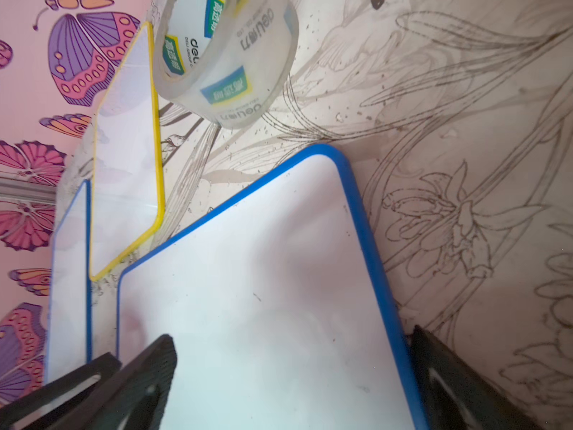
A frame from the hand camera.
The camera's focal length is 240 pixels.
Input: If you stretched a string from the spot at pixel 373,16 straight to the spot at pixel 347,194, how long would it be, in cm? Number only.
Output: 9.2
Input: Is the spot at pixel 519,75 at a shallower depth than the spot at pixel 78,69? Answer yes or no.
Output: yes
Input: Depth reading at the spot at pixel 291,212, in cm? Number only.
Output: 14.7
